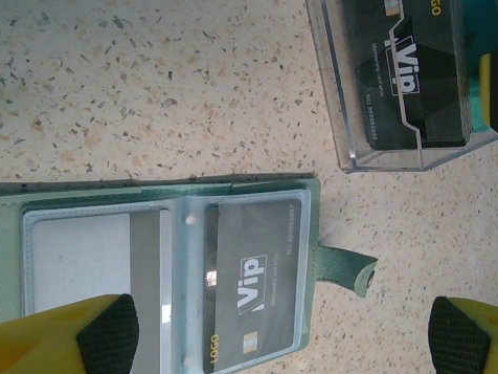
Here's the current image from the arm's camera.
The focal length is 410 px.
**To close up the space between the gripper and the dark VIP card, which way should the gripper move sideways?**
Left

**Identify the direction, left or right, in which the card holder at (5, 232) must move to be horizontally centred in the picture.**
Right

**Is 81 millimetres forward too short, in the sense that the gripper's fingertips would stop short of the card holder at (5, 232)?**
Nope

